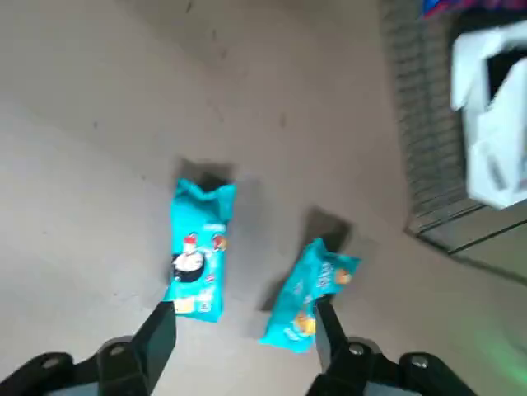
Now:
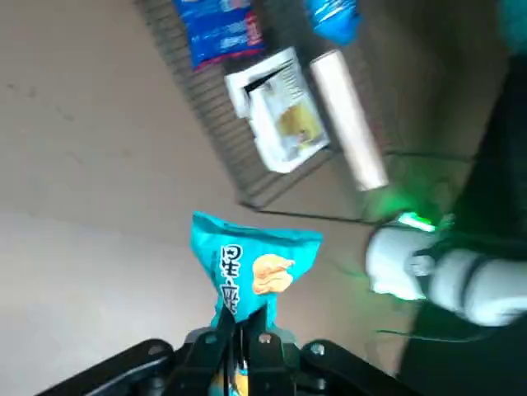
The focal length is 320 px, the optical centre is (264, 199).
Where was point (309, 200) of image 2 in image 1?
[500, 253]
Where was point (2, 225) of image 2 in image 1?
[105, 182]
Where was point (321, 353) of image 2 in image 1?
on the gripper
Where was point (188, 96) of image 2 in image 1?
[390, 59]
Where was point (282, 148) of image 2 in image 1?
[516, 171]
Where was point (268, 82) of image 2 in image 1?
out of view
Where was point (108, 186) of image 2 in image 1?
[246, 162]
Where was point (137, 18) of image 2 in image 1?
out of view
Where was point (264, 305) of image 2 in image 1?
on the gripper
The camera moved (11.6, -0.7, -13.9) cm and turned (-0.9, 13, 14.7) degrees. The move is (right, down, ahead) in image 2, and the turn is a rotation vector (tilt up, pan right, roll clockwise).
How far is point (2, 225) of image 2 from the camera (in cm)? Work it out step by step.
Same point in image 1: (105, 182)
Lens distortion: small
Corrected for the turn = (105, 182) rotated by (0.9, -13, -14.7) degrees = (2, 232)
Disparity in y = 232 - 225 = 7 px, too small to triangulate
Depth by eye: about 37.0 cm
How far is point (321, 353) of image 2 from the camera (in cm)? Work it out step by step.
Same point in image 1: it moves with the camera, so can't triangulate
Depth by eye: about 9.9 cm
